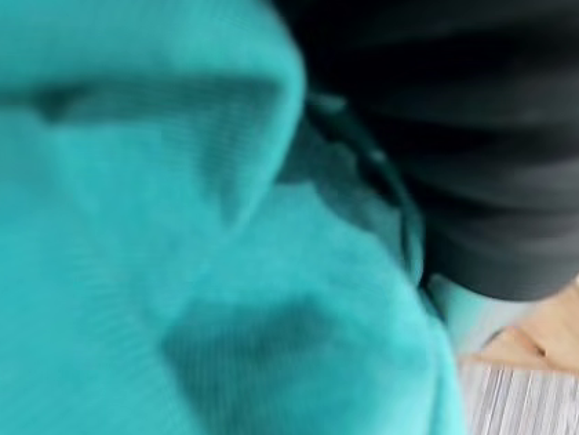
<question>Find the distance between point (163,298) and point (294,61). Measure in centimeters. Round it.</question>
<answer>Straight line: 4 cm.</answer>
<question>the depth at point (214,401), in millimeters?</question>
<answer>Its depth is about 59 mm.</answer>
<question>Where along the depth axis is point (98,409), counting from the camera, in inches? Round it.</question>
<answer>Estimated at 2 in.</answer>
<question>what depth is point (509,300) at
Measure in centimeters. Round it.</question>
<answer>It's 10 cm away.</answer>
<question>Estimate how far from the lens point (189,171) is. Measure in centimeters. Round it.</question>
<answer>Maybe 6 cm.</answer>
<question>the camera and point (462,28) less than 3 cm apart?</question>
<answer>no</answer>
